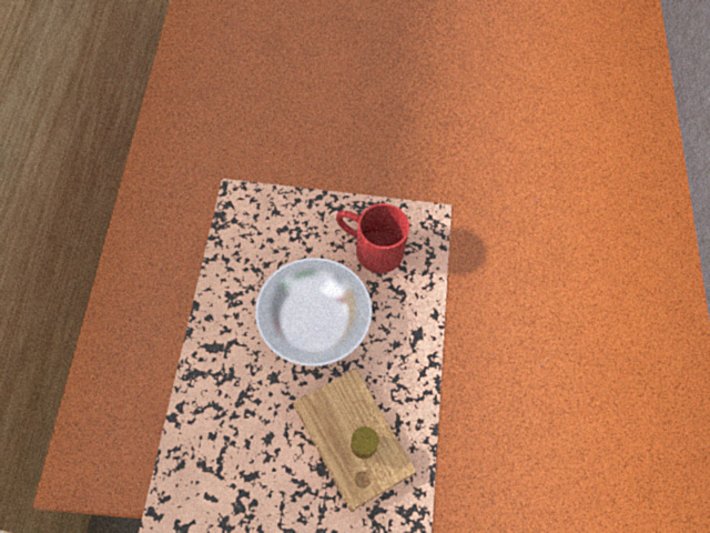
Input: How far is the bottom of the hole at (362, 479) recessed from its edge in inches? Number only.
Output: 0.3
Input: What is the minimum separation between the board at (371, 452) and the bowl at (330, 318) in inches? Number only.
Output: 0.9
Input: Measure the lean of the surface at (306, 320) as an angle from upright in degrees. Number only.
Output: 90
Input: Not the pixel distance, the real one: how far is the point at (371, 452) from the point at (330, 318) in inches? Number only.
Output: 7.8
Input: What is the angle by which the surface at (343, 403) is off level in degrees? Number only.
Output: 1
